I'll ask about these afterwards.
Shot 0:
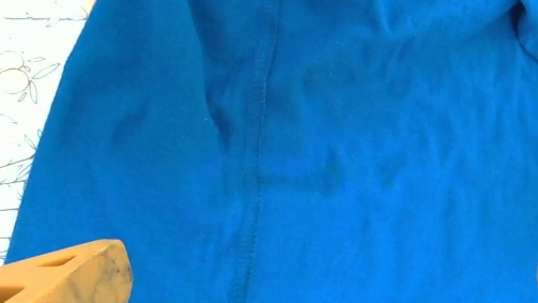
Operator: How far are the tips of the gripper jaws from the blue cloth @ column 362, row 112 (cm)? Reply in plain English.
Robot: It's 11.8 cm.
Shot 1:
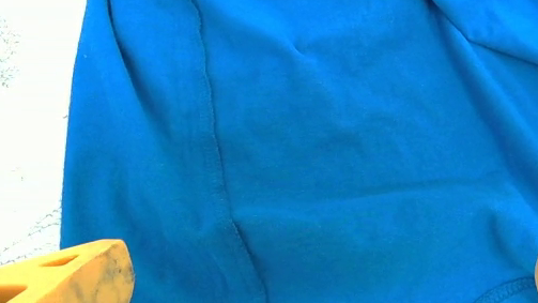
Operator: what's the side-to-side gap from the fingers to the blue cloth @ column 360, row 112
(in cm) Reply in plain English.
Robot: Just about 1.6 cm to the right.
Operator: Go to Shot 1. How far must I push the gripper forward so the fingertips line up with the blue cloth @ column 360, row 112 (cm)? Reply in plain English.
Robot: Looks like 13.4 cm.
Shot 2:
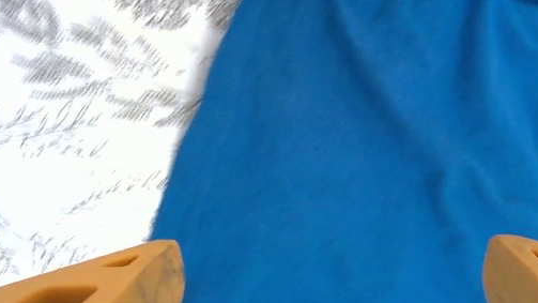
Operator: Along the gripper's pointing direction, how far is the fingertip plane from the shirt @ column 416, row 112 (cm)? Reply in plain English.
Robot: The shirt @ column 416, row 112 is 13.0 cm ahead.
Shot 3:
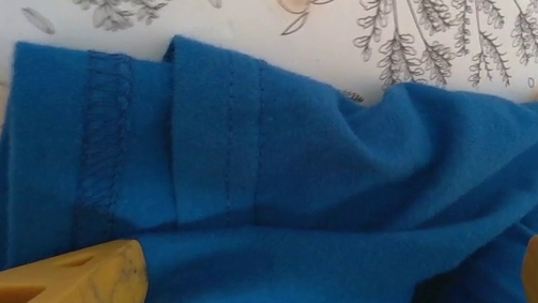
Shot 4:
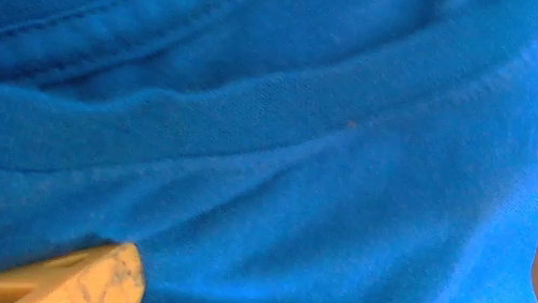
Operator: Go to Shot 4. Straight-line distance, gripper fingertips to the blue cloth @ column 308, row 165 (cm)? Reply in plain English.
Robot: Estimated at 2.2 cm.
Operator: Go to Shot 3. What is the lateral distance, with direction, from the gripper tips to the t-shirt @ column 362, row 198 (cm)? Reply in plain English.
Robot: Estimate: 0.7 cm to the right.
